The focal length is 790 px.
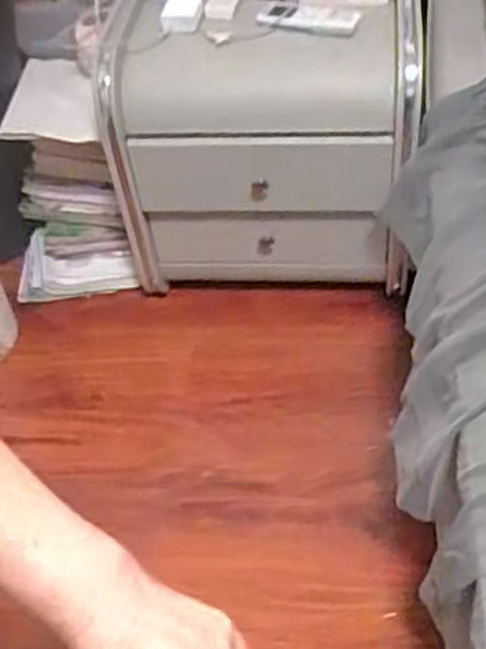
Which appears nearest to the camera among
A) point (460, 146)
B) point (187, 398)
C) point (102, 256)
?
point (460, 146)

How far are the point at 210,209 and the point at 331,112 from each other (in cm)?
25.1

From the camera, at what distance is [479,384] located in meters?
0.831

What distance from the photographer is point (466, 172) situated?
106.0 centimetres

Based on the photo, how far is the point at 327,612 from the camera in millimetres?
1047

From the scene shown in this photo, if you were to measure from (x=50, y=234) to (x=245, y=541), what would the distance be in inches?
27.86

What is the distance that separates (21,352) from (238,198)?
0.491 meters

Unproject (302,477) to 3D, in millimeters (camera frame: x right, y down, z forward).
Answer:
(90, 230, 1174)

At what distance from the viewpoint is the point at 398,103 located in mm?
1118

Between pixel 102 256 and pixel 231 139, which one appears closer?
pixel 231 139

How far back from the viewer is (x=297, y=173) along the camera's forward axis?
117.9 cm

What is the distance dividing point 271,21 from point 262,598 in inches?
32.88

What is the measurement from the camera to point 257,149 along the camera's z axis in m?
1.165

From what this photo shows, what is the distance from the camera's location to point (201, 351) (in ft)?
4.497

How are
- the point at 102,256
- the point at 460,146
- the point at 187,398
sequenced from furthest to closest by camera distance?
the point at 102,256
the point at 187,398
the point at 460,146

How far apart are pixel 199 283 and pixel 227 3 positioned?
46.1 centimetres

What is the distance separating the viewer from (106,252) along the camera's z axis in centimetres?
146.8

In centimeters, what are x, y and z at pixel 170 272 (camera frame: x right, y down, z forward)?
(-12.6, -9.0, 140.3)

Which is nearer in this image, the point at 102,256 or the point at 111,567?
the point at 111,567

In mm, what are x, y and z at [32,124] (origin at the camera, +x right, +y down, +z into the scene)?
(-328, -311, 1257)

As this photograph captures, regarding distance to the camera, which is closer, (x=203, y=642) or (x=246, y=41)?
(x=203, y=642)

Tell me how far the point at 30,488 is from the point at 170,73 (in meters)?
0.862

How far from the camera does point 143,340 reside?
4.568 feet
